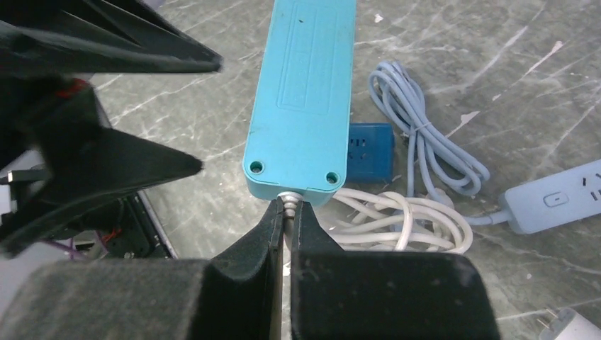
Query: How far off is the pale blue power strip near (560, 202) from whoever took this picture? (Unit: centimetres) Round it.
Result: 29
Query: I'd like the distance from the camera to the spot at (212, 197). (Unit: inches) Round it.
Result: 18
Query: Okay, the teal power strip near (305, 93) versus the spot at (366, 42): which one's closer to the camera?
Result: teal power strip near (305, 93)
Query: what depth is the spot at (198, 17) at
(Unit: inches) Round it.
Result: 20
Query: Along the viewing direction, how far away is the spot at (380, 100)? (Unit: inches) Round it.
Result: 15
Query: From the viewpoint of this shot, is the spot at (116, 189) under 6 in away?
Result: No
